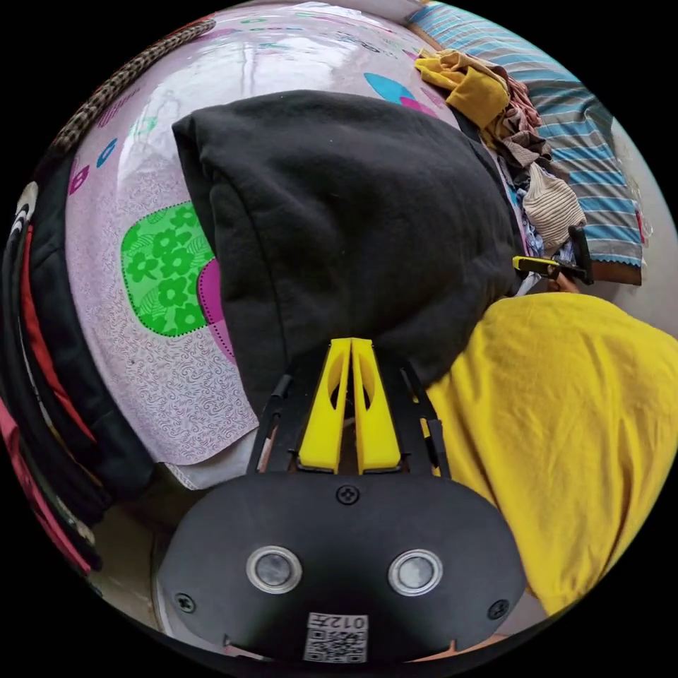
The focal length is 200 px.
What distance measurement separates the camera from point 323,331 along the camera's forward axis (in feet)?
0.47

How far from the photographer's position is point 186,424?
0.443 feet

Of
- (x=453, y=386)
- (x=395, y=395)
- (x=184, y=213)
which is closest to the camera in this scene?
(x=395, y=395)

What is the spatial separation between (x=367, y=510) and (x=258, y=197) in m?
0.16

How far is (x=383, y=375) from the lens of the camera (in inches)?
3.72

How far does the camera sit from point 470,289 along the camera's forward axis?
0.618 feet

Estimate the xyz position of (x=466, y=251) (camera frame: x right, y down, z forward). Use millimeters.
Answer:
(137, -102, 177)

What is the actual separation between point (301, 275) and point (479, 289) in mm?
202

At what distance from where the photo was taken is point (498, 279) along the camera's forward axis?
0.693 ft

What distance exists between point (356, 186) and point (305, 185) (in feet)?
0.12

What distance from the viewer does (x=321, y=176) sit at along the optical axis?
11.0 centimetres

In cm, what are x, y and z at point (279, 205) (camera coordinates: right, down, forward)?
(-4.1, -9.1, 10.7)

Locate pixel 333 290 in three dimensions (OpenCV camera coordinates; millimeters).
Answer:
(-6, -40, 141)

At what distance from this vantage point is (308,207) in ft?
0.38

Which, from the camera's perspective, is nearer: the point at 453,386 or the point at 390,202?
the point at 390,202

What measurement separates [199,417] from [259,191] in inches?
7.26

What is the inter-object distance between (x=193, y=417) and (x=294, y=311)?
131mm

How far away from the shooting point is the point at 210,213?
0.399 feet

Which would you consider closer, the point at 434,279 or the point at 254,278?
the point at 254,278

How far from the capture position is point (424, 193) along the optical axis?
0.14m

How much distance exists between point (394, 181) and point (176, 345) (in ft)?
0.73

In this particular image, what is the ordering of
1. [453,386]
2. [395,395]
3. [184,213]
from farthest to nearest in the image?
[453,386]
[184,213]
[395,395]

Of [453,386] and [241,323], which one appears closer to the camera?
[241,323]
